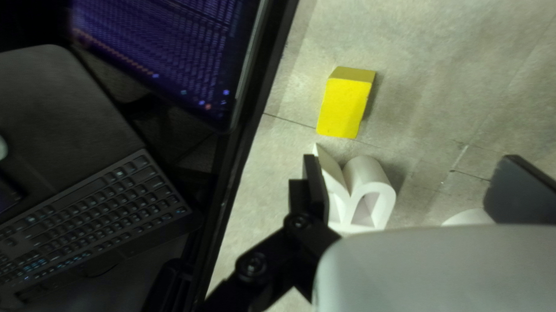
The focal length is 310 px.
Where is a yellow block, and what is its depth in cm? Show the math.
Position in the image: (350, 80)
Edge pixels: (323, 97), (365, 106)
Apparent size = sqrt((365 - 323)^2 + (106 - 97)^2) = 43 px
True size: about 2.8 cm
Distance = focal length * true size / apparent size = 310 * 2.8 / 43 = 20.2 cm
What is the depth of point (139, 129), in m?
0.462
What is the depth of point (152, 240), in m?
0.543
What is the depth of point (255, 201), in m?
0.286
